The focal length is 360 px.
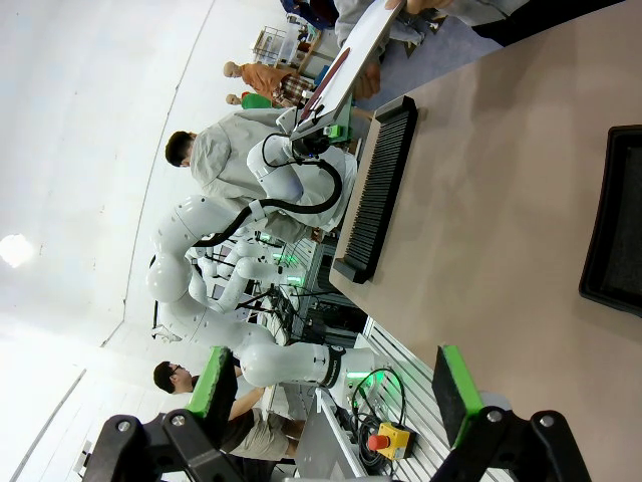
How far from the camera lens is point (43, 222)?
158.01 inches

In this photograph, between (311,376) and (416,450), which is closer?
(416,450)

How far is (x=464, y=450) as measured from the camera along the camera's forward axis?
83mm

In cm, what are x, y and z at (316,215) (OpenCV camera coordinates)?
(-2.9, -16.3, 177.0)

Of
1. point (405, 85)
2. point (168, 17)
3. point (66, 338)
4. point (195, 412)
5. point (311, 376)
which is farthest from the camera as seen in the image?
point (168, 17)

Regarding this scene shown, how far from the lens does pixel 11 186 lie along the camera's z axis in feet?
12.189

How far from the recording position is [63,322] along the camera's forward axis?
393.5 centimetres

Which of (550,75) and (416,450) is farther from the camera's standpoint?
(416,450)

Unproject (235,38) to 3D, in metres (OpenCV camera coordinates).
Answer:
(-1.214, -2.921, 4.353)

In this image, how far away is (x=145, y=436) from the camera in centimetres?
8.9

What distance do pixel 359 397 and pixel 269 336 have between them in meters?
0.326

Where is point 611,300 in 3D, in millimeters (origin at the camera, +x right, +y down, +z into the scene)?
(278, 50, 266)

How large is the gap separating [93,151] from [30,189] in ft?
3.737

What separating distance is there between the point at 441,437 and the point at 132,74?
16.940 feet

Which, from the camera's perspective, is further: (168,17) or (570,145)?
(168,17)

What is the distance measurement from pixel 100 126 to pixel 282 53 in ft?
8.856

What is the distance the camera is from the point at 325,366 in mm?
1001

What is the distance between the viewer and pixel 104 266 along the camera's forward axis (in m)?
4.487

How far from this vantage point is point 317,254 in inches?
82.56

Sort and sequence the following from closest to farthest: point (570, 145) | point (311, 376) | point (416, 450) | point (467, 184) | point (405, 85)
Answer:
point (570, 145) → point (467, 184) → point (416, 450) → point (311, 376) → point (405, 85)

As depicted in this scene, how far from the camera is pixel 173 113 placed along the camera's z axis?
435.6cm

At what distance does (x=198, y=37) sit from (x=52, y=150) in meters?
2.545

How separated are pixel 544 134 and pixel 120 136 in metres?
4.992
